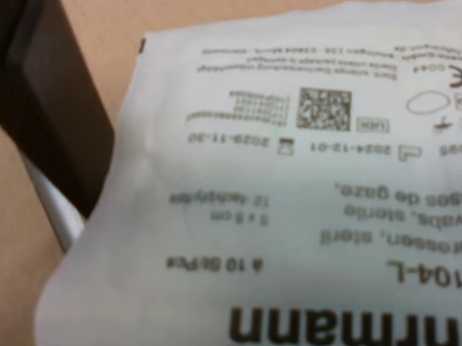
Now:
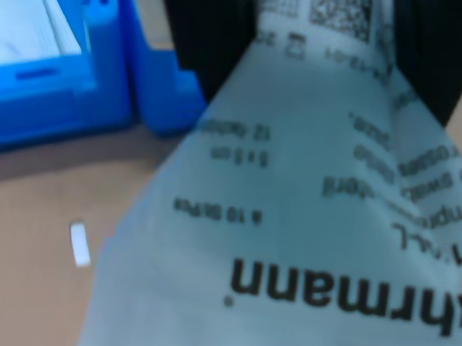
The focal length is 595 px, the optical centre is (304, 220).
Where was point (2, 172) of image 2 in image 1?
out of view
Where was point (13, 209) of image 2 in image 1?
out of view
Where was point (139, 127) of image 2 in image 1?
out of view
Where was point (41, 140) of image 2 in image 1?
out of view
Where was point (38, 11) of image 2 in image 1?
out of view
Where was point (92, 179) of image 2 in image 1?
out of view
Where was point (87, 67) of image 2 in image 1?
out of view
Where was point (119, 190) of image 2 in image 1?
out of view
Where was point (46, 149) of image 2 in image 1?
out of view
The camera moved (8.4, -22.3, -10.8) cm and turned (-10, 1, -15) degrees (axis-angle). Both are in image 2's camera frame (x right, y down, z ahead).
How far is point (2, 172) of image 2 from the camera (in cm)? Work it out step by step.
In image 1: out of view, so can't triangulate
Estimated depth ≈ 35.0 cm
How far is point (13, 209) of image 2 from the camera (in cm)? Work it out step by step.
In image 1: out of view, so can't triangulate
Estimated depth ≈ 33.9 cm
